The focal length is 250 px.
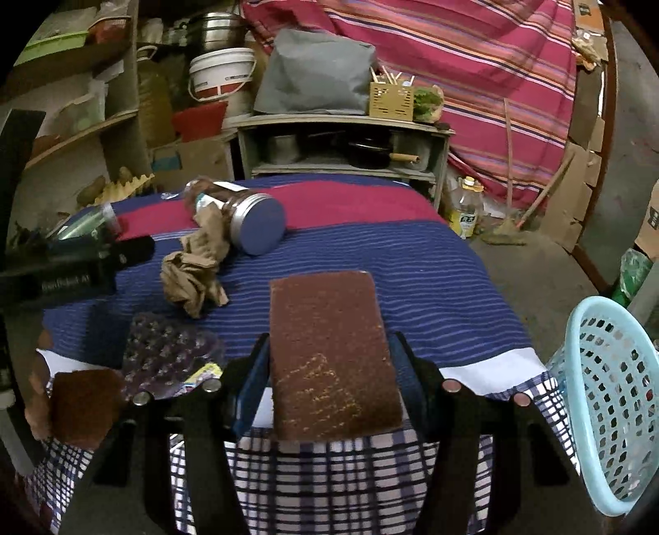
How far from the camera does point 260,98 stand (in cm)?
85.5

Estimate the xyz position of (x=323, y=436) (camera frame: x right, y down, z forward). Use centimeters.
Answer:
(-0.3, 6.7, 8.6)

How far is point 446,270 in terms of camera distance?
206 millimetres

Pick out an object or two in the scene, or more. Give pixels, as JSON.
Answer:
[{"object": "blue basket", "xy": [610, 406]}]

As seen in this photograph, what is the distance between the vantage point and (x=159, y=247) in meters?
0.251

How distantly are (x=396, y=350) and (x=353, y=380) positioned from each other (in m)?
0.023

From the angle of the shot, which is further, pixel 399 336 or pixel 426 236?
pixel 426 236

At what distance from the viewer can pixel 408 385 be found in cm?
8.7

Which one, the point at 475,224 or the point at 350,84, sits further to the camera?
the point at 475,224

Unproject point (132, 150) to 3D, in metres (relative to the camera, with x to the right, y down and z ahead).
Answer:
(-0.734, -0.443, 0.643)

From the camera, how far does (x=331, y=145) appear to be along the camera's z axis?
3.149 ft

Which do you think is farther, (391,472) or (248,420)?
(391,472)

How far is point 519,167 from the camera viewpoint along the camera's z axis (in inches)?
41.88

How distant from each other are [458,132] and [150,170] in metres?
1.398

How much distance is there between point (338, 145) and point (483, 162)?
32.05 inches

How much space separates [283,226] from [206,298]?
104mm

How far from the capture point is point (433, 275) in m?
0.202

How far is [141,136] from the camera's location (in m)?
0.620
